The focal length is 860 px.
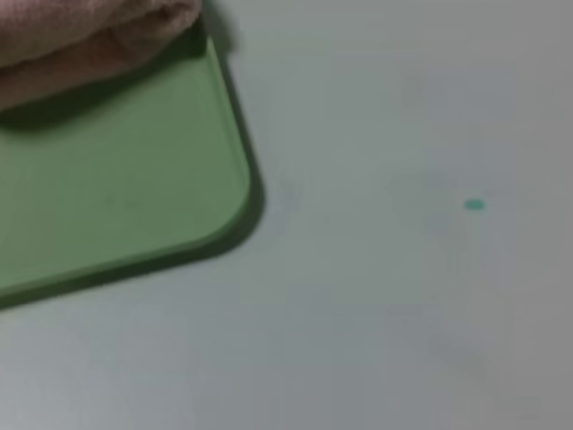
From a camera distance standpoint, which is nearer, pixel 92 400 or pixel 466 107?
pixel 92 400

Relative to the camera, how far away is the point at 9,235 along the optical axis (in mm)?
392

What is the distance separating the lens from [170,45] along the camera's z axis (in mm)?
444

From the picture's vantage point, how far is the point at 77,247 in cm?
38.6

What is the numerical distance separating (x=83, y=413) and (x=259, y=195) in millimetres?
123

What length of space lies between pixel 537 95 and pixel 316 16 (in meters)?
0.119

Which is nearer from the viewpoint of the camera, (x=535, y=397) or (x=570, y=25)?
(x=535, y=397)

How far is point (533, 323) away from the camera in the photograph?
14.26 inches

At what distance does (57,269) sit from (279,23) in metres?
0.173

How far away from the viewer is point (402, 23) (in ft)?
1.468

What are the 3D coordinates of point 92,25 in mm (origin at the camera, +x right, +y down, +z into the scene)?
(-92, -90, 405)

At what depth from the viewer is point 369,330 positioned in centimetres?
36.3

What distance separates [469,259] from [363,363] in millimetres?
66

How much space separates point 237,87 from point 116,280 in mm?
118

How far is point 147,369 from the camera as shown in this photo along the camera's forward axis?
35.9 centimetres

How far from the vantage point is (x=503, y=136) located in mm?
410

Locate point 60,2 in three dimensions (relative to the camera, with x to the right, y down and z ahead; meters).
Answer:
(-0.103, -0.097, 0.392)

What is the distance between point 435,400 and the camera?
0.348m

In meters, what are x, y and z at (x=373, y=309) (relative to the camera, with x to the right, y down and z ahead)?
(0.037, 0.040, 0.368)

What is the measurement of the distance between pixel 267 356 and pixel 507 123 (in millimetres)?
160
